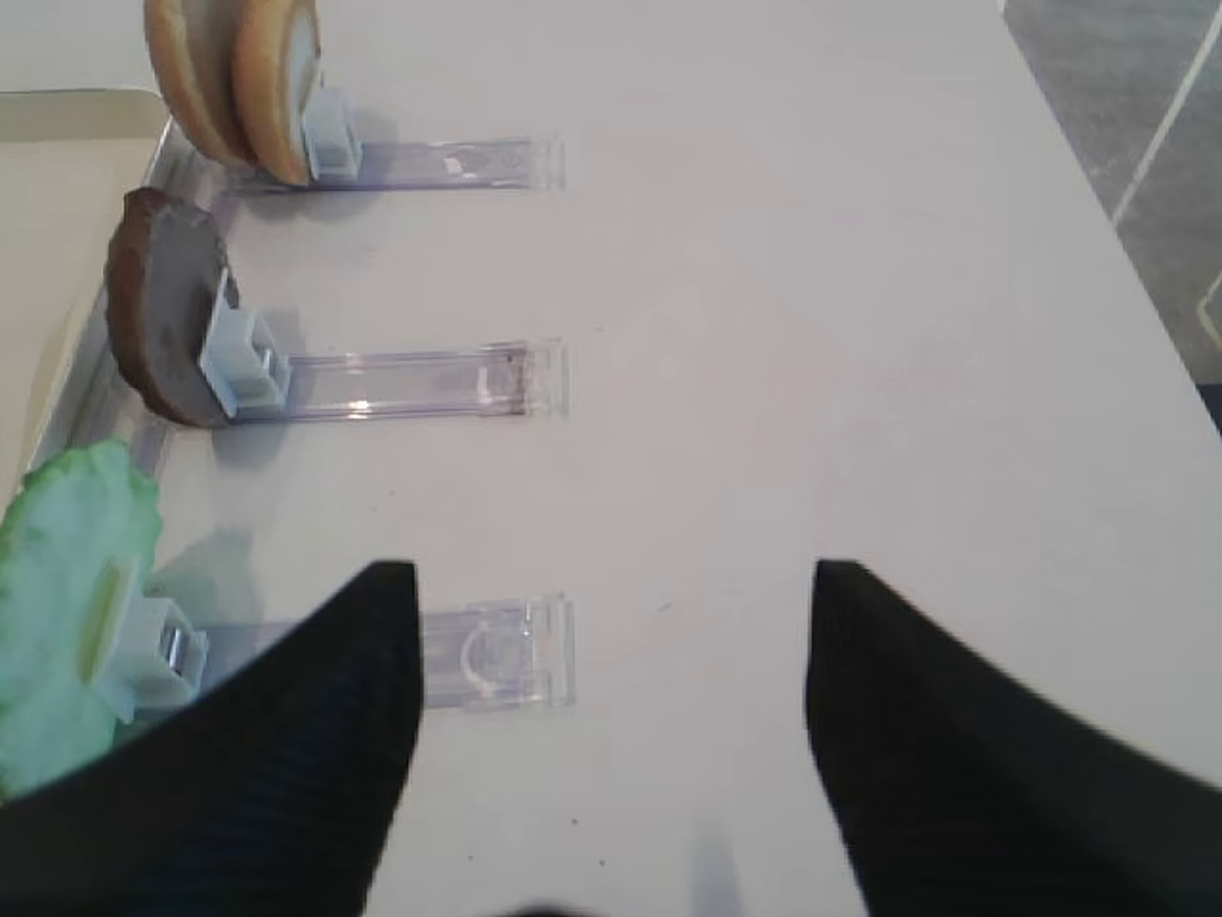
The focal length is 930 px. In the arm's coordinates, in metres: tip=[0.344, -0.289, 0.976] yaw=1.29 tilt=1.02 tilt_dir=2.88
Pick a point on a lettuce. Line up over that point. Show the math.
Lettuce: pixel (67, 593)
Spot straight below the gripper: (623, 908)
Error right in the image ≈ -0.158 m
Error up in the image ≈ 0.069 m
Image right, in the arm's axes = (cos(yaw), sin(yaw)) = (cos(1.29), sin(1.29)) = (0.277, 0.961)
Image up, in the arm's axes = (-sin(yaw), cos(yaw)) = (-0.961, 0.277)
Move = error right × image right + error up × image up = -0.158 × (0.277, 0.961) + 0.069 × (-0.961, 0.277) = (-0.110, -0.133) m
Target = tip + move = (0.344, -0.289) + (-0.110, -0.133) = (0.234, -0.422) m
Length of the move = √((-0.110)² + (-0.133)²) = 0.173 m
Lined up already (within 0.02 m)? 0.173 ≥ 0.02, so no
